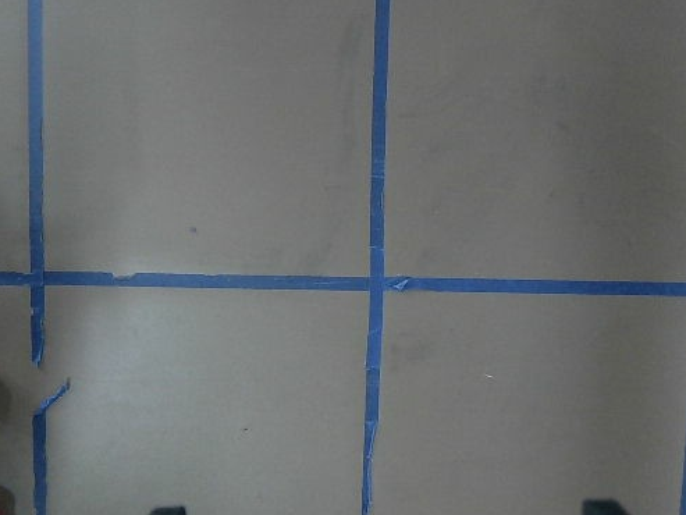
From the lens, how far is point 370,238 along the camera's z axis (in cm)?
46.5

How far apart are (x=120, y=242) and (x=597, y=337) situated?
13.83 inches

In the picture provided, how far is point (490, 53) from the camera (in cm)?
46.2

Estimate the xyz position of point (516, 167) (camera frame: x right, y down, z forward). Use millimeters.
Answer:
(124, -64, 465)

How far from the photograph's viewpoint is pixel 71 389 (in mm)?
464

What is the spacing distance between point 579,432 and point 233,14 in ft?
1.279

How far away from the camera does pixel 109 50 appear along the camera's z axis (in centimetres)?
45.7

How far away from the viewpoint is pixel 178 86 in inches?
18.06

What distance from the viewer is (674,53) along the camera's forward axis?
46.3cm

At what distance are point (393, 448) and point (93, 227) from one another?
270 mm

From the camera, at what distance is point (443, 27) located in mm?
461

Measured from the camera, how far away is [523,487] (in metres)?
0.473

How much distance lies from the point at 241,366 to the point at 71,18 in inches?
10.74

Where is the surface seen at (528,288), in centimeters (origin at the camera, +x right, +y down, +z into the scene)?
(13.3, 2.3, 46.8)

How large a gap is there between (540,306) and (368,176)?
0.156m

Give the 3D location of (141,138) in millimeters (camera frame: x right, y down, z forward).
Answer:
(-143, -84, 459)

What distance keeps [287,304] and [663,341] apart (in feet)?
0.900

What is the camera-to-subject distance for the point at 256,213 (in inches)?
18.22
